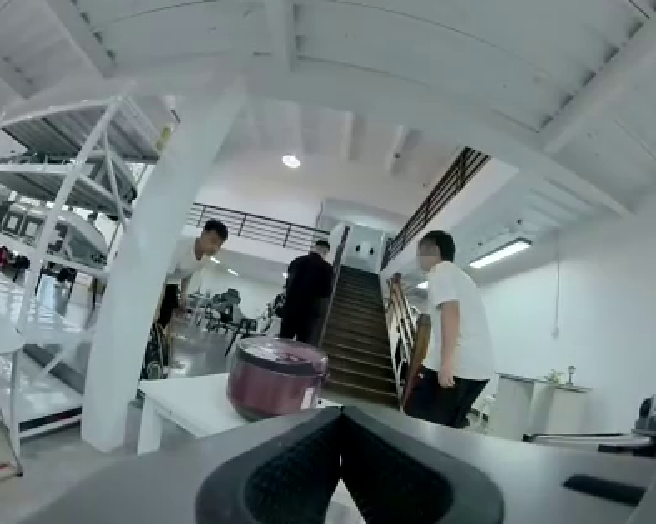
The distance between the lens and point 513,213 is 2.60 metres.
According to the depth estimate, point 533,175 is 1.75 metres from the camera.
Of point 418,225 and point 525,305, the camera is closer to point 525,305.
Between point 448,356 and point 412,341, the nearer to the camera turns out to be point 448,356.
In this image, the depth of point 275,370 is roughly 0.60 metres.
